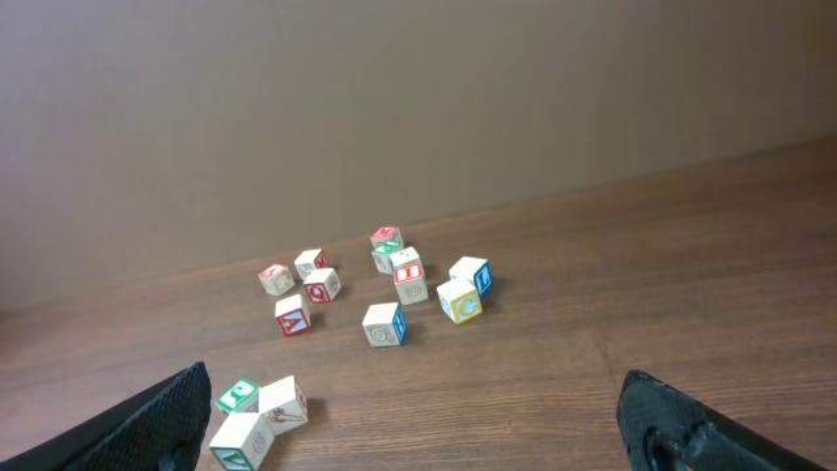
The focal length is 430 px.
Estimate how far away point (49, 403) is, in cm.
47.8
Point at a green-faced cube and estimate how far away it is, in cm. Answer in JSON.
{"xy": [239, 399], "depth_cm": 34.8}
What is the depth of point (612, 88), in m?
0.54
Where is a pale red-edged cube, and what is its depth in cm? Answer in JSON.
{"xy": [321, 283], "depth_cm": 50.0}
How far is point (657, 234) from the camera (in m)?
0.45
